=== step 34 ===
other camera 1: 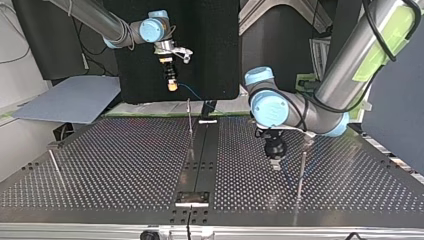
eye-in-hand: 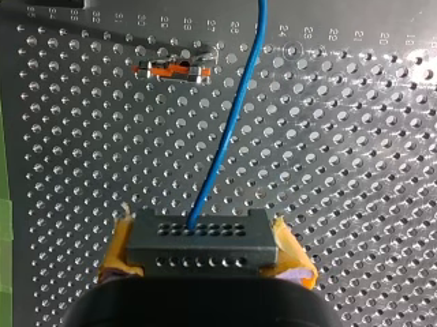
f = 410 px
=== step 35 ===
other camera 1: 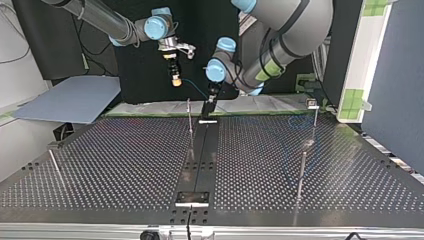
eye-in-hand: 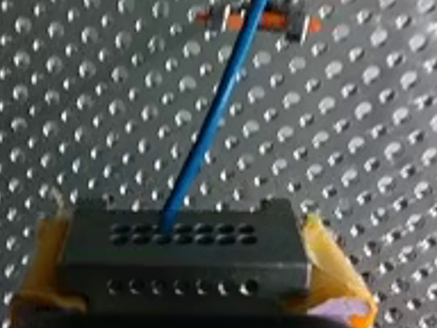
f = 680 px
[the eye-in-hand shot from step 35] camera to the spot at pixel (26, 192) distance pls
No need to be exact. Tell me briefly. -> Estimated at 42 cm.
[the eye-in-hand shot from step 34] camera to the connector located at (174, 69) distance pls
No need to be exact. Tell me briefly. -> It's roughly 20 cm from the lens.
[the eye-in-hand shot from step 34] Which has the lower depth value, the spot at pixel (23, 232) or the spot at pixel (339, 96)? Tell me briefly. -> The spot at pixel (339, 96) is closest.
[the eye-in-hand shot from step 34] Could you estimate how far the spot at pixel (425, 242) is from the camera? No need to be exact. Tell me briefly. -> The spot at pixel (425, 242) sits about 39 cm away.
